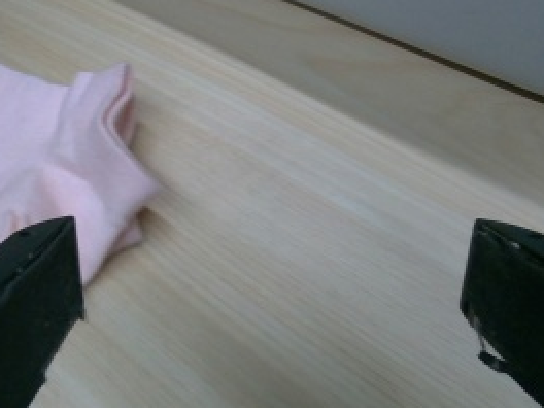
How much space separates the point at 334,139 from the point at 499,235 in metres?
0.094

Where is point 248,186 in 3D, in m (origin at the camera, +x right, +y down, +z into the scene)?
(-0.009, -0.006, 0.165)

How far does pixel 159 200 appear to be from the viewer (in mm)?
165

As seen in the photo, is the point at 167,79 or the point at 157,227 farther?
the point at 167,79

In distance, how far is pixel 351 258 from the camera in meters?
0.150

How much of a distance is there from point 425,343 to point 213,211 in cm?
8.1

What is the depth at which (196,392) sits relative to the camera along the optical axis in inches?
5.18

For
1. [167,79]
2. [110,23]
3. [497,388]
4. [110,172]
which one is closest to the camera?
[497,388]

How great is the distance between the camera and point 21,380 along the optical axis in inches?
2.54

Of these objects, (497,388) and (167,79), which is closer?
(497,388)

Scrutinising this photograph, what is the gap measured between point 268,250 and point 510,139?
0.314 feet

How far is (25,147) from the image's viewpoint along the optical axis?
0.564 ft

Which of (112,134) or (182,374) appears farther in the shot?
(112,134)

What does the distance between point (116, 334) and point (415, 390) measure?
9.2cm

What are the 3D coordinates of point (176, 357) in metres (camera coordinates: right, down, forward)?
(-0.030, 0.048, 0.137)

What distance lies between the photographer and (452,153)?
0.547ft

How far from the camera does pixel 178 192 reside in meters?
0.166

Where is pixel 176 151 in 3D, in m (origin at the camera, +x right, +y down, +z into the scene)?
(-0.038, -0.021, 0.176)

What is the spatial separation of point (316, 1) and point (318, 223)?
0.343 feet

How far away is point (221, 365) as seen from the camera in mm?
135

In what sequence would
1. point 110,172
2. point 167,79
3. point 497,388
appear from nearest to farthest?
point 497,388 < point 110,172 < point 167,79

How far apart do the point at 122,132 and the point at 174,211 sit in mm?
39

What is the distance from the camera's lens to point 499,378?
13.0 centimetres
